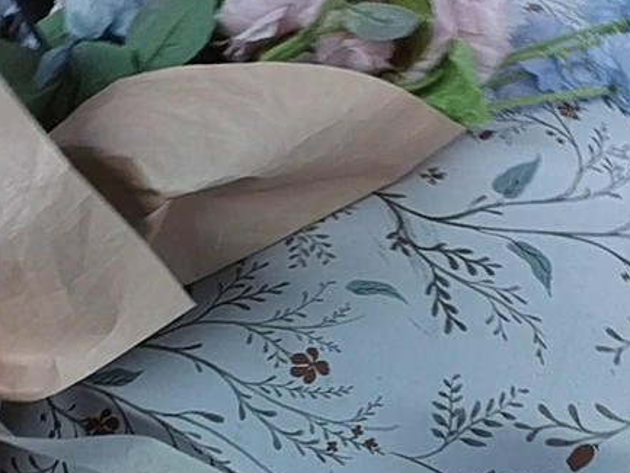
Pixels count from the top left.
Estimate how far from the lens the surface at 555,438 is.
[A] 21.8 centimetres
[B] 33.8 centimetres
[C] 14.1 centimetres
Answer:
[C] 14.1 centimetres
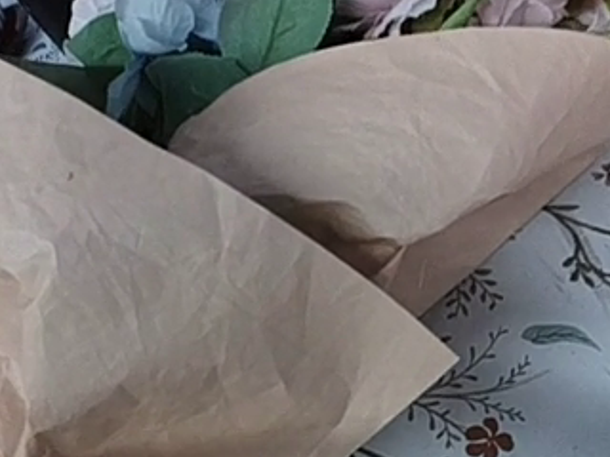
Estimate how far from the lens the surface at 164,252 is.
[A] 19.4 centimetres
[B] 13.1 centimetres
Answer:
[B] 13.1 centimetres
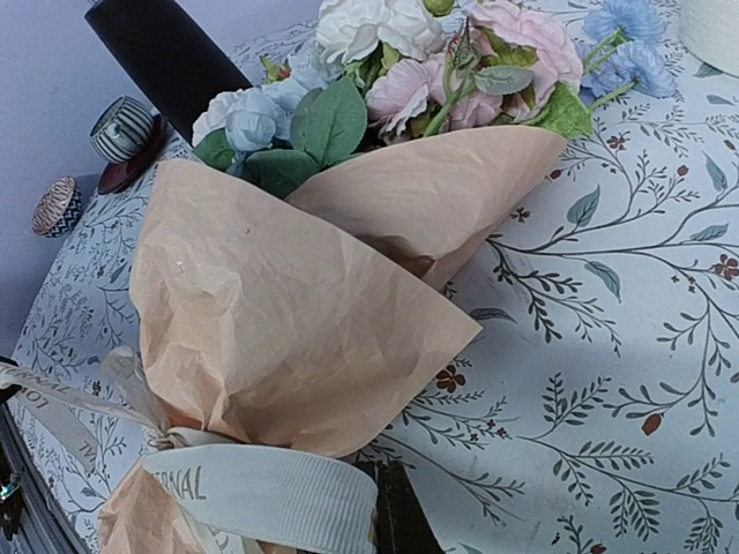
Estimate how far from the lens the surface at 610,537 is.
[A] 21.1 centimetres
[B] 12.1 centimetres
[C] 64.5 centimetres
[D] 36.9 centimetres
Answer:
[B] 12.1 centimetres
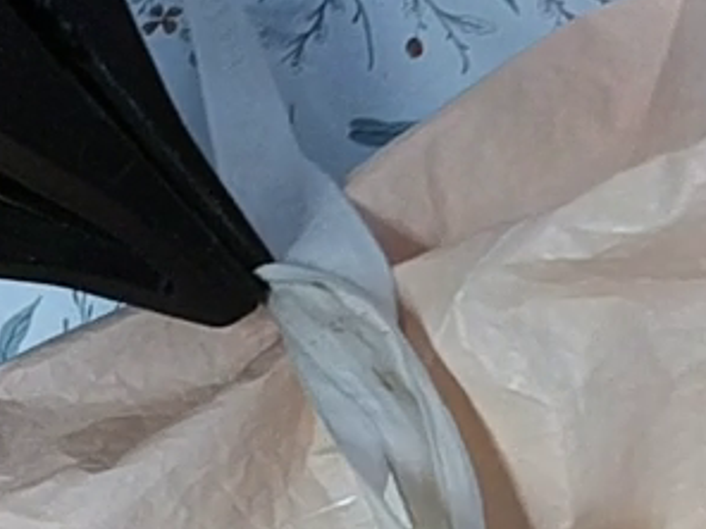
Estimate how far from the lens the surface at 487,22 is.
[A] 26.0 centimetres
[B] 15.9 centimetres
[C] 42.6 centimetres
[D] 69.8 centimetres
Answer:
[A] 26.0 centimetres
